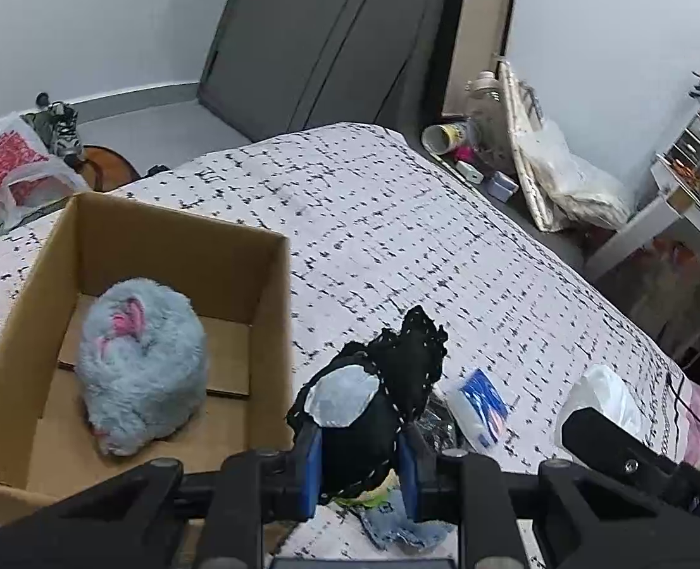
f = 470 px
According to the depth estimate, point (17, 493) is 0.142 m from the camera.
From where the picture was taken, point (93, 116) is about 1.265 m away.
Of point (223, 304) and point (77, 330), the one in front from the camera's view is point (77, 330).
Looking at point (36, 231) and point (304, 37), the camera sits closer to point (36, 231).
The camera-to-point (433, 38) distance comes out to 0.803 m.
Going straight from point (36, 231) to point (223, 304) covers 0.185 m.
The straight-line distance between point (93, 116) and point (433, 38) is 1.071 m.
